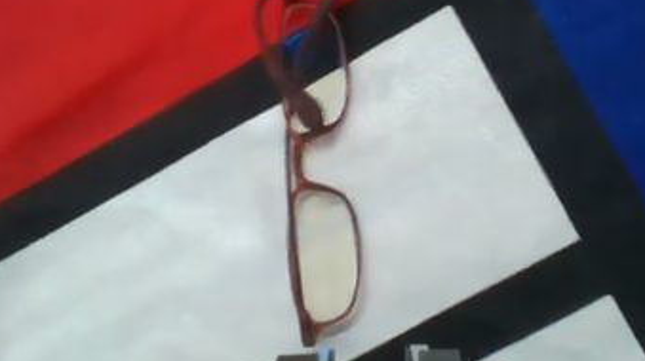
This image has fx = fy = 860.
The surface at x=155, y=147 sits thirty-four centimetres from the camera.
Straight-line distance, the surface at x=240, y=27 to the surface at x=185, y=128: four centimetres.
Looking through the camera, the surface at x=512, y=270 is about thirty centimetres away.
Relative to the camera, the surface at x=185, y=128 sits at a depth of thirty-three centimetres.
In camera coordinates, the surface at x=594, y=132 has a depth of thirty centimetres.
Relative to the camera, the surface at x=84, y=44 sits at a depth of thirty-four centimetres.
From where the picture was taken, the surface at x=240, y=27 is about thirty-three centimetres away.
